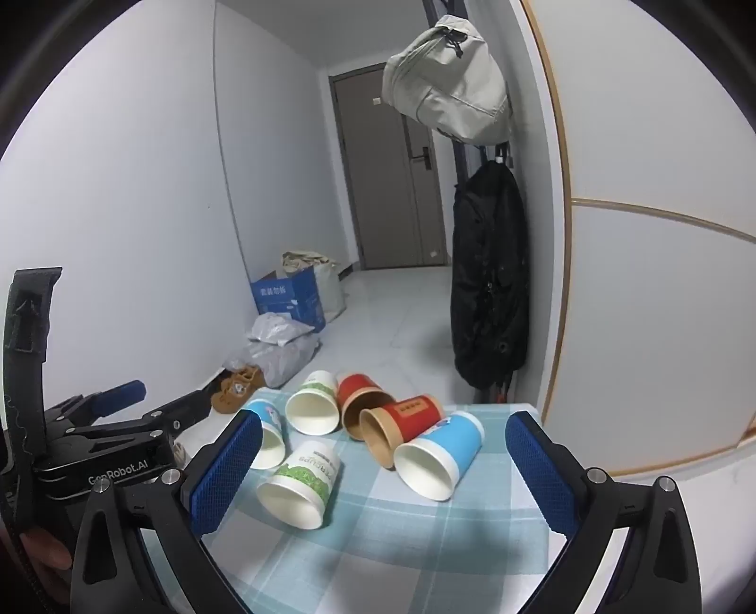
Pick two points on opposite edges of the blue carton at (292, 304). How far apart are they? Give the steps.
Actual size ≈ 34.6 cm
Edge pixels: (259, 313), (319, 298)
Apparent size = √((319 - 259)² + (313 - 298)²) = 62 px
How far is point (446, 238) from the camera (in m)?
2.480
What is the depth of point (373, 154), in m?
2.282
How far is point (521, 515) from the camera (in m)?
0.215
